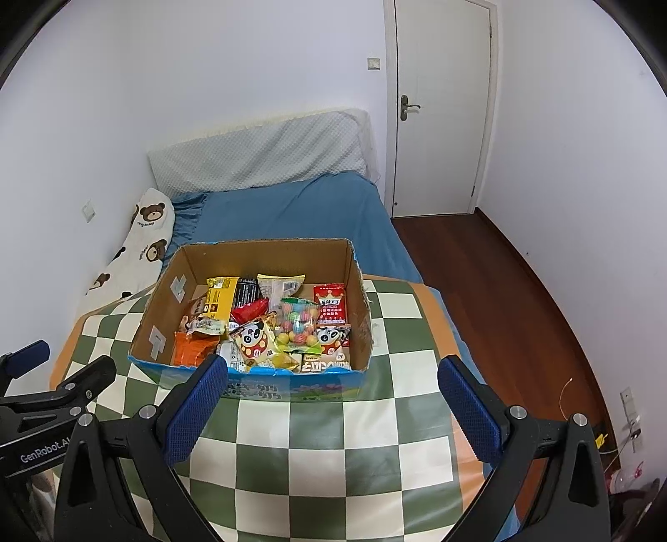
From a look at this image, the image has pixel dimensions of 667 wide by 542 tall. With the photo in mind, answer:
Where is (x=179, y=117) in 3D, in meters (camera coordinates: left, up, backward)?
(1.011, 1.105, -1.221)

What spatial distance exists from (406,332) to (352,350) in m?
0.11

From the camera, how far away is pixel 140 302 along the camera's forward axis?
1.562 feet

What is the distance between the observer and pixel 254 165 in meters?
1.50

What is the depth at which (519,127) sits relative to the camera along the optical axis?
120.8cm

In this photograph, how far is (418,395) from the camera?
352mm

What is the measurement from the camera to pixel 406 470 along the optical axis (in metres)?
0.28

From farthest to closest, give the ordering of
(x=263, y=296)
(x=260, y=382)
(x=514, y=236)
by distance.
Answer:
1. (x=514, y=236)
2. (x=263, y=296)
3. (x=260, y=382)

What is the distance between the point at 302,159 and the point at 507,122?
158.3 centimetres

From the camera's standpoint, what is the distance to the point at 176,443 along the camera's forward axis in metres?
0.06

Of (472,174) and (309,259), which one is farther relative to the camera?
(472,174)

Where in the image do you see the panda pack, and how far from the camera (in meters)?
(257,340), 0.342 meters

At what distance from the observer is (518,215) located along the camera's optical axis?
153.0 centimetres

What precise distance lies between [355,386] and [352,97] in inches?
66.82

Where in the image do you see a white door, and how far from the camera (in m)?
[442, 104], 1.385 m

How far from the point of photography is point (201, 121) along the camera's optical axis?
1290 mm

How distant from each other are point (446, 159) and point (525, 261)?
1.00m

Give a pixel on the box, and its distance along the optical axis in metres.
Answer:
(361, 321), 0.367 metres

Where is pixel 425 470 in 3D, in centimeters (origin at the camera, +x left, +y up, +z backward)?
(-13.5, -26.7, -27.7)

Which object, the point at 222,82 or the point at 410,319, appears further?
the point at 222,82
